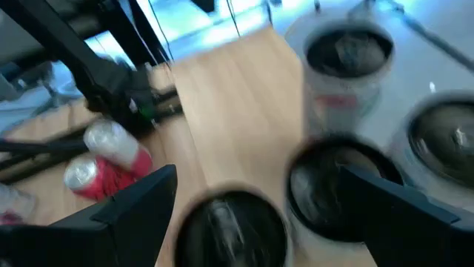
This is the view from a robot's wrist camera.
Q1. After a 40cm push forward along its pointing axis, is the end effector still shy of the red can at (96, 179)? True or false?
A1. false

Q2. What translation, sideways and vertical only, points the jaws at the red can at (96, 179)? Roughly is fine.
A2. left: 24cm, down: 14cm

